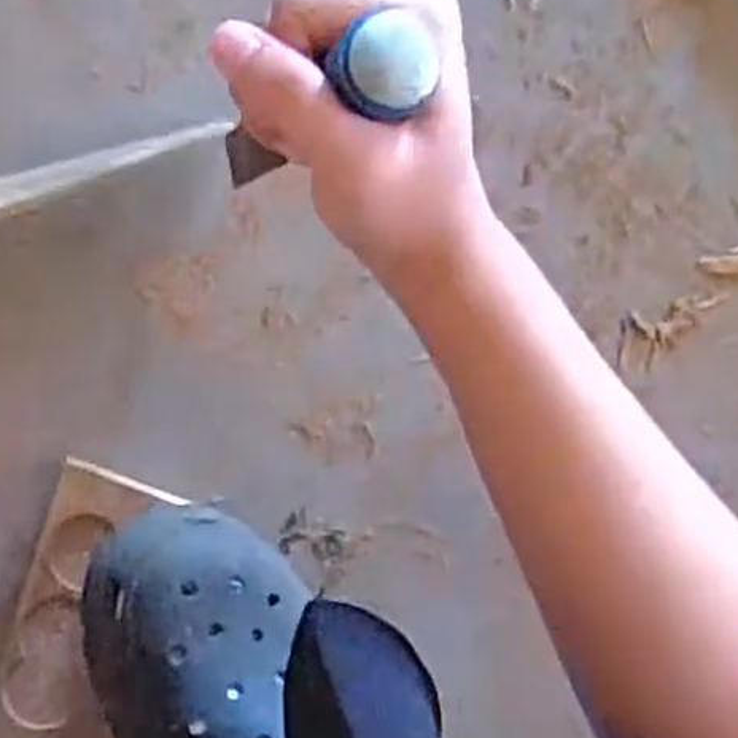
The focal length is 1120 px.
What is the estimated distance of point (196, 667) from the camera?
468mm

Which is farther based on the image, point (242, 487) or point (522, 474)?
point (242, 487)

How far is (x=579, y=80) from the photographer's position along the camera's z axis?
56.5 cm

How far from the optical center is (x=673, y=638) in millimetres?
343

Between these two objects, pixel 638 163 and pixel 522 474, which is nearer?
pixel 522 474

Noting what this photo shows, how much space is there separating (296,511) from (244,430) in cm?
4.8

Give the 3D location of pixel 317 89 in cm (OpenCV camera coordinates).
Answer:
(-1.5, -7.8, 30.7)

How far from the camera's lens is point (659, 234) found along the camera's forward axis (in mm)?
577

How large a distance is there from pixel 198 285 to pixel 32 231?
0.08 metres

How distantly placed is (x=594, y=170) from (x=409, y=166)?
0.27 metres

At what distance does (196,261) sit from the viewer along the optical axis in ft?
1.76

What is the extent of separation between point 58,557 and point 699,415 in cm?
32.2

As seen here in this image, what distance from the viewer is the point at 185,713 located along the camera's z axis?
46.4cm

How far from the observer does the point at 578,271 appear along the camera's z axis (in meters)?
0.57

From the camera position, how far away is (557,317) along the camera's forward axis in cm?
36.3

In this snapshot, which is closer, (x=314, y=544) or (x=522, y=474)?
(x=522, y=474)

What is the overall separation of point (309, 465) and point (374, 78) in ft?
0.94

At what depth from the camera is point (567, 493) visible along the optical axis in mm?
355

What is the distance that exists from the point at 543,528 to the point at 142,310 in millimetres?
251

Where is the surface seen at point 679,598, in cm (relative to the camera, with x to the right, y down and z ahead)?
(9.1, 6.7, 34.2)

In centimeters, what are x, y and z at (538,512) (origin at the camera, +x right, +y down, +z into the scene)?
(5.3, 4.5, 36.2)
